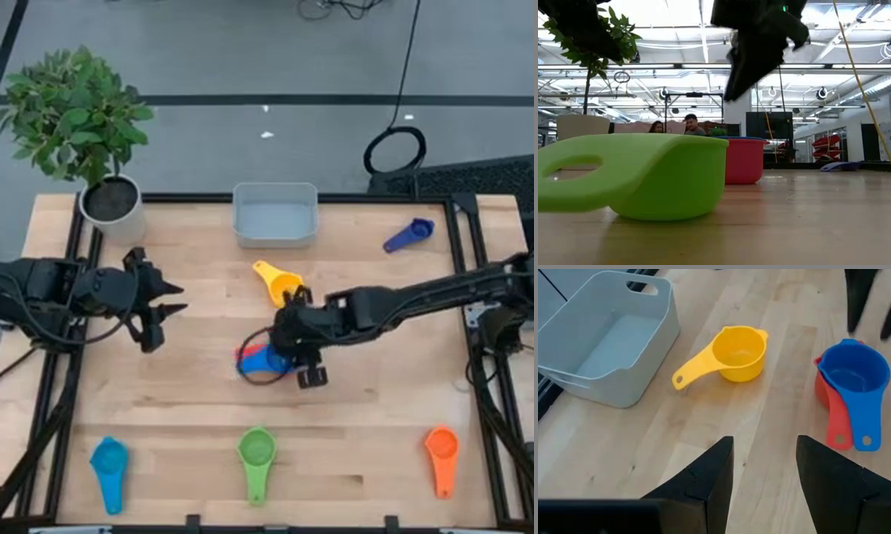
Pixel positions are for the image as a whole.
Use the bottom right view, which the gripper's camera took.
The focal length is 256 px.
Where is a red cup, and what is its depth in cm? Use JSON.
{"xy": [833, 416], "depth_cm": 28.4}
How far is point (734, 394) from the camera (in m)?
0.365
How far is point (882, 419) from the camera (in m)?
0.331
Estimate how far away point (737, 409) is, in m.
0.352
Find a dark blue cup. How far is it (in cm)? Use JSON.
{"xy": [853, 374], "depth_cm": 35.1}
